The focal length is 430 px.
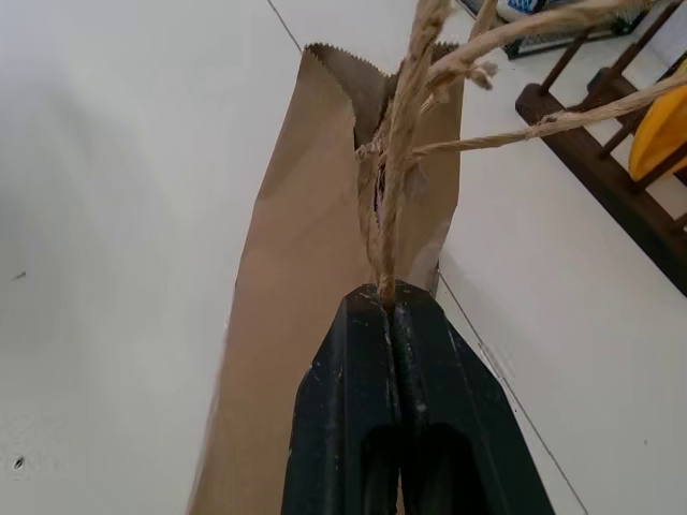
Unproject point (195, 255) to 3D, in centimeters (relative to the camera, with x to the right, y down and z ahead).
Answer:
(-8.2, -0.1, 24.2)

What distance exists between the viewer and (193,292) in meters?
0.23

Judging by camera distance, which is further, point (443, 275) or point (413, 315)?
point (443, 275)

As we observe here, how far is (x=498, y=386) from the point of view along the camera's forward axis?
0.209 feet

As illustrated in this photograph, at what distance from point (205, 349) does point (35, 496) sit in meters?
0.09

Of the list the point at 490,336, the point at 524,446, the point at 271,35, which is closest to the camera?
the point at 524,446

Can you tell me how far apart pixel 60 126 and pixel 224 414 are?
217 mm

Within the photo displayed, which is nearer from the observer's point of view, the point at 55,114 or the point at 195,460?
the point at 195,460

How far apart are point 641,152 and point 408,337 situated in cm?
30.3

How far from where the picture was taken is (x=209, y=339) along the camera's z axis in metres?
0.22

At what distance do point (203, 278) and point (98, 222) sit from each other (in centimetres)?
7.1

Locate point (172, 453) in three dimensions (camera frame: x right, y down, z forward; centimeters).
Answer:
(-7.6, 9.0, 19.2)

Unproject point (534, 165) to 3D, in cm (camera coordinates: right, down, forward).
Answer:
(16.2, -7.6, 34.8)

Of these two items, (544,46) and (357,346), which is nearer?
(357,346)

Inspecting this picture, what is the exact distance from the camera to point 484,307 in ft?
0.88

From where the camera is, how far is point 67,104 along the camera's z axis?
11.09 inches

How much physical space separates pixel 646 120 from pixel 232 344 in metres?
0.29

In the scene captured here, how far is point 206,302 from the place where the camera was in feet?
0.76

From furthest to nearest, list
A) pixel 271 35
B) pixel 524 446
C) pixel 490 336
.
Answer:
pixel 271 35 > pixel 490 336 > pixel 524 446

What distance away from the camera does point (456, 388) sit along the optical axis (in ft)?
0.20

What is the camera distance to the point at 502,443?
5.7 cm

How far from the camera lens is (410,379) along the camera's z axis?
64 millimetres

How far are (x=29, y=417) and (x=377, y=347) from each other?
0.20 m
